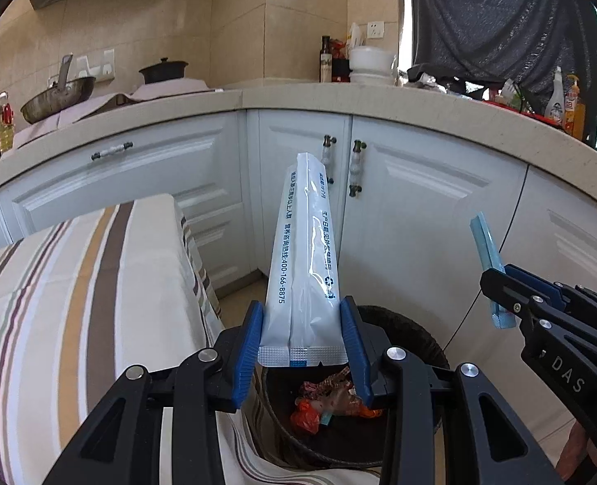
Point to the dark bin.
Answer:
[421, 338]

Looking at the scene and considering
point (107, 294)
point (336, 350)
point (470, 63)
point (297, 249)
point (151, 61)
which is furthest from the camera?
point (151, 61)

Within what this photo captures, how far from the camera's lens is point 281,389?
34.0cm

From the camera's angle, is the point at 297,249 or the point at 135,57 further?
the point at 135,57

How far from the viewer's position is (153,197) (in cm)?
38.6

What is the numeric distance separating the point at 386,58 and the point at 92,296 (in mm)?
1012

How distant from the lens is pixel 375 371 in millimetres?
71

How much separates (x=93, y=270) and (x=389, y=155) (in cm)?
48.6

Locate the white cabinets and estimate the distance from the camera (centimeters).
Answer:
(421, 198), 40.6 centimeters

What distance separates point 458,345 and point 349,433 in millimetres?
297

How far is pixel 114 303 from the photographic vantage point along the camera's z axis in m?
0.174

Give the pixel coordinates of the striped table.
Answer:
(72, 276)

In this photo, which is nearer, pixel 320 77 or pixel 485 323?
pixel 485 323

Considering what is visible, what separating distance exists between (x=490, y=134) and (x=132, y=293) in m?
0.461

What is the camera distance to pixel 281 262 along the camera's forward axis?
5.12 inches

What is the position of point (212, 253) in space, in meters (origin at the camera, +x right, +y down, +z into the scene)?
(-0.307, 0.040, 0.859)

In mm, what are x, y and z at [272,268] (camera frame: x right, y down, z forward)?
(-13, 14, 132)

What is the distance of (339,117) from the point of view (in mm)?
462

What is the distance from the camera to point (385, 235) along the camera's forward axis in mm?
498

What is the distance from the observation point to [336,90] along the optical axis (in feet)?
1.366
